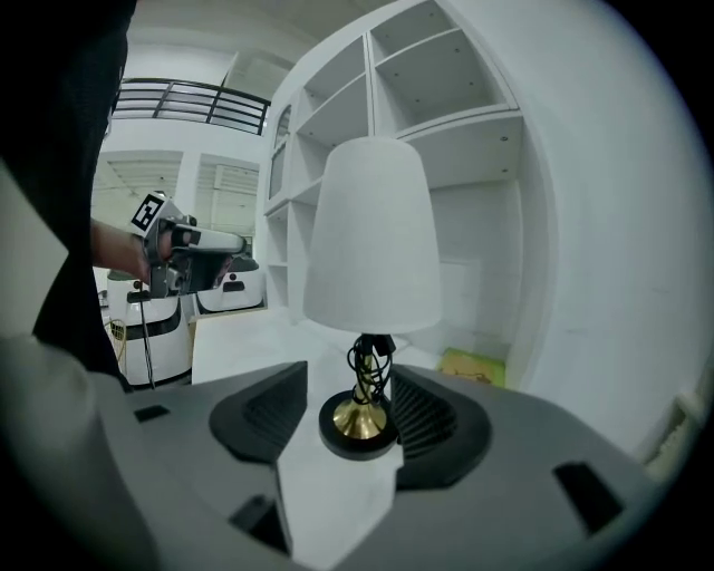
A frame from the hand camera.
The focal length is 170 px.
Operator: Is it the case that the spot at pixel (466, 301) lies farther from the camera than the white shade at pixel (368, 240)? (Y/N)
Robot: Y
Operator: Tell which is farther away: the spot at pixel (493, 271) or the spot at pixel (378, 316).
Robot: I'd go with the spot at pixel (493, 271).
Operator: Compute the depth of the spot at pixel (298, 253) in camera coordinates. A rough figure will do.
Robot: 0.64 m, roughly.
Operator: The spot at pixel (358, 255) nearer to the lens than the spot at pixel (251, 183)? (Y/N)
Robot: Y
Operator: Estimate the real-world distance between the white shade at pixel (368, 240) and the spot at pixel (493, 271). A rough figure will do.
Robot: Estimated: 0.44 m.
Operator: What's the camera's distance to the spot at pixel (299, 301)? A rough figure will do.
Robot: About 0.66 m from the camera.
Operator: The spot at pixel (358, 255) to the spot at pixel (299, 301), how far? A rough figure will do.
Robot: It's about 0.60 m.
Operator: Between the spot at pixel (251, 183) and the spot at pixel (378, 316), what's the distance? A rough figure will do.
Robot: About 3.27 m apart.
